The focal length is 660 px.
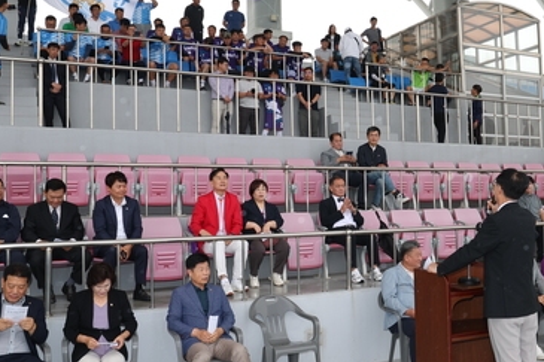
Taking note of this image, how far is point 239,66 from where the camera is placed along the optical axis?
1159 cm

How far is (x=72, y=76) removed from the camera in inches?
403

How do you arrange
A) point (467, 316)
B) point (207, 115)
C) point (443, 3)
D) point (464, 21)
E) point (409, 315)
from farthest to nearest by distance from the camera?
point (443, 3) → point (464, 21) → point (207, 115) → point (409, 315) → point (467, 316)

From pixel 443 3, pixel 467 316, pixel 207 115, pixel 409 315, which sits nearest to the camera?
pixel 467 316

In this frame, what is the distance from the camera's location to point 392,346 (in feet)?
18.7

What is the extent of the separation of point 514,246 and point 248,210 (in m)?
3.30

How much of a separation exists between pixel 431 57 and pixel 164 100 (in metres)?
7.82

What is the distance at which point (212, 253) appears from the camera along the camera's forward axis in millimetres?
6152

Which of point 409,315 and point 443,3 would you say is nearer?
point 409,315

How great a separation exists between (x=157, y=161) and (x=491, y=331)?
16.9ft

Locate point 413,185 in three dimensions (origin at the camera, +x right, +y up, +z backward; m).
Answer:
(2.01, -0.06, -9.20)

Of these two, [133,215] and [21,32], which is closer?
[133,215]

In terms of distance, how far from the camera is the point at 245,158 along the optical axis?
9149 millimetres

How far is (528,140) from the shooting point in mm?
13622

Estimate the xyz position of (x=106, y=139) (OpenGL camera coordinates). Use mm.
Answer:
(-2104, 532, -8607)

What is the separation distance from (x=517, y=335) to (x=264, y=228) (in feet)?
10.3

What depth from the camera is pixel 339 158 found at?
8.62 m

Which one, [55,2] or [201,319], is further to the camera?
[55,2]

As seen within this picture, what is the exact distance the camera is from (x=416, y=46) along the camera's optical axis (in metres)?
16.5

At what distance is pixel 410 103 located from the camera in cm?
1303

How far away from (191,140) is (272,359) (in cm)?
464

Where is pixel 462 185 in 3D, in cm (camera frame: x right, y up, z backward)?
(284, -7, -961)

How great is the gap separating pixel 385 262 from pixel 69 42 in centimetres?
625
